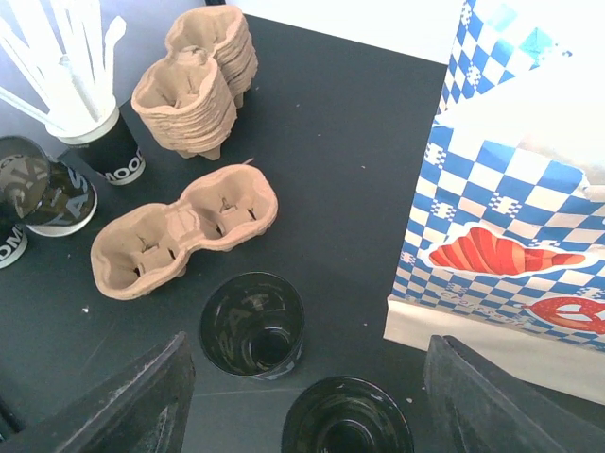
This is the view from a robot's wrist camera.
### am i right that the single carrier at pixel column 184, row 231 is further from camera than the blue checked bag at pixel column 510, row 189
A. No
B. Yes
B

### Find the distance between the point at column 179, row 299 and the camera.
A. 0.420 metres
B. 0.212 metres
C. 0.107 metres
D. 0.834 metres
A

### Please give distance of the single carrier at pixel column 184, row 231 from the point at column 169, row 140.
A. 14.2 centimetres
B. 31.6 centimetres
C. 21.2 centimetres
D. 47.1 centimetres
A

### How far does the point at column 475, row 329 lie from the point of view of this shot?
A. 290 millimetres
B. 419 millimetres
A

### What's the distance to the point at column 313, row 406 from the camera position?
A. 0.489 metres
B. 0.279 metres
B

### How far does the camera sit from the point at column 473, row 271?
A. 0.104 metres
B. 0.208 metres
B

